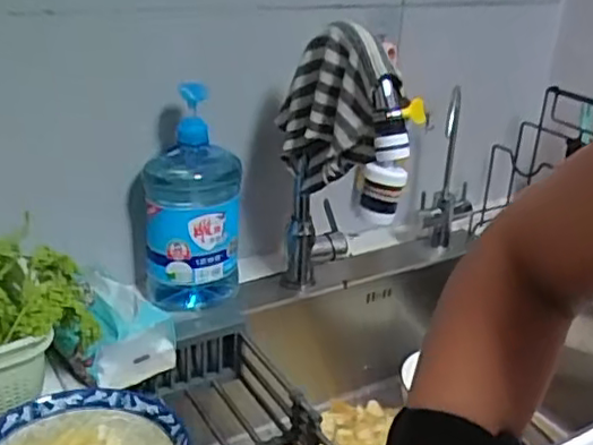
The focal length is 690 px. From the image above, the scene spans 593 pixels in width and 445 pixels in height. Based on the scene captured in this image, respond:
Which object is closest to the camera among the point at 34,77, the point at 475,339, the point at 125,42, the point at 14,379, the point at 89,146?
the point at 475,339

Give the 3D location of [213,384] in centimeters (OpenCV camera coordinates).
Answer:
(-10.1, 19.7, 84.1)

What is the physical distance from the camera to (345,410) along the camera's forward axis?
0.99 metres

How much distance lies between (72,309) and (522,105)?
827 mm

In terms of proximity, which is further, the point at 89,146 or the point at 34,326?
the point at 89,146

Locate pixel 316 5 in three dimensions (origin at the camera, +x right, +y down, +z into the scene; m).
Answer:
(0.024, -0.263, 0.851)

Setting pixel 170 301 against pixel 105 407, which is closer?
pixel 105 407

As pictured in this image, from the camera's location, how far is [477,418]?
35.1 cm

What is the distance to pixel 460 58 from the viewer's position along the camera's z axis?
1005 mm

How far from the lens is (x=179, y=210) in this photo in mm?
798

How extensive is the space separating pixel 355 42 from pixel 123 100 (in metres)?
0.45

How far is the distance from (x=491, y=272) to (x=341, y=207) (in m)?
0.67

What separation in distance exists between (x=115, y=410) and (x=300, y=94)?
387 mm

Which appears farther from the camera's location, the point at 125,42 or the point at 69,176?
the point at 69,176

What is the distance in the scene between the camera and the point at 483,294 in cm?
34.7

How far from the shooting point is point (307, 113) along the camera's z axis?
0.79m

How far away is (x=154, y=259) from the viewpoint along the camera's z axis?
2.708 ft

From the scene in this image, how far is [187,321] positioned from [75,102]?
0.38 metres

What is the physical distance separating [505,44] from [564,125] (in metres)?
0.15

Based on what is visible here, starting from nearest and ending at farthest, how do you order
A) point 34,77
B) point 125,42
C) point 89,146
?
point 125,42 < point 34,77 < point 89,146

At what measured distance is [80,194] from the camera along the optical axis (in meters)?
1.23

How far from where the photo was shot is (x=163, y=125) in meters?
0.86

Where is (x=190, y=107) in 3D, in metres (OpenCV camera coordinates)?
(-0.117, -0.127, 0.773)
